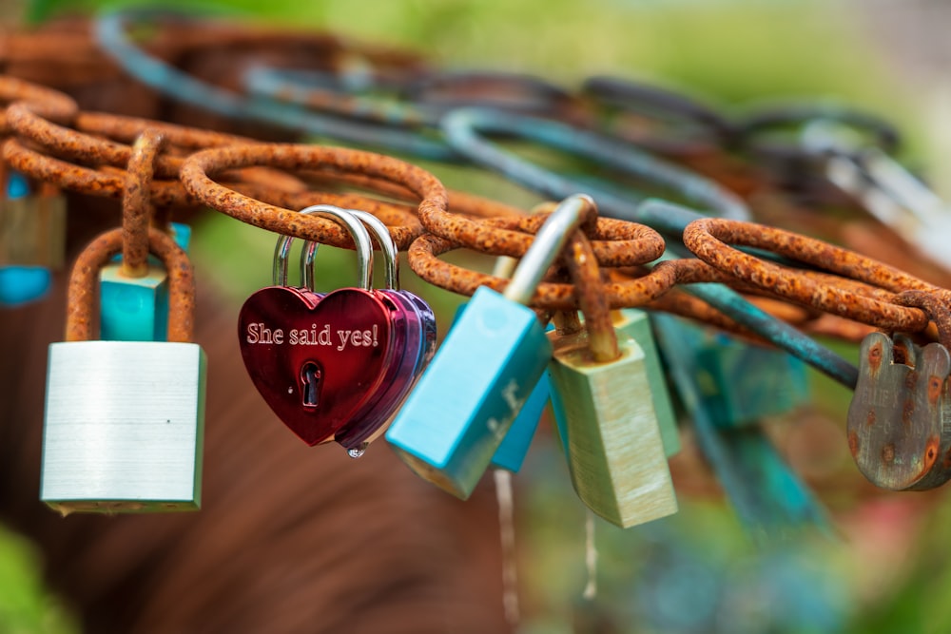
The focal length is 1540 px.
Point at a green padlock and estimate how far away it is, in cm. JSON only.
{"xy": [609, 409], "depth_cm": 30.7}
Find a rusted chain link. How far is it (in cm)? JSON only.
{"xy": [295, 163], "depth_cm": 37.0}
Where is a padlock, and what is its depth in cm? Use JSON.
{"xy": [483, 372], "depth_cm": 29.0}
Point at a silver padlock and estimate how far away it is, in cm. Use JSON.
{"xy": [126, 403], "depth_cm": 33.4}
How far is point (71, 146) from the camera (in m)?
0.358
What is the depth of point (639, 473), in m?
0.312
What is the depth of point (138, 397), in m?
0.335
